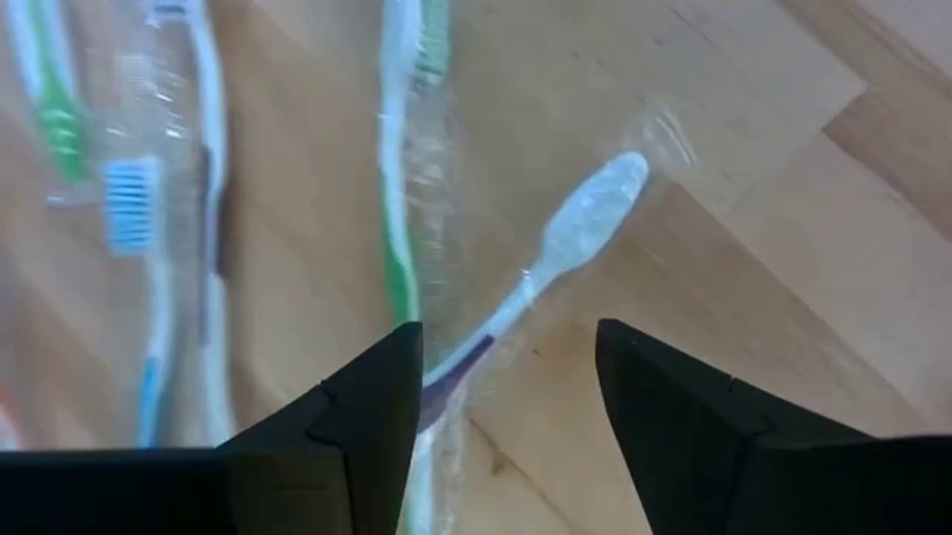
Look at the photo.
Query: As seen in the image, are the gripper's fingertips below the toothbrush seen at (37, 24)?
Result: yep
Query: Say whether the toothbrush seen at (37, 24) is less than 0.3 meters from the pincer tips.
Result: yep
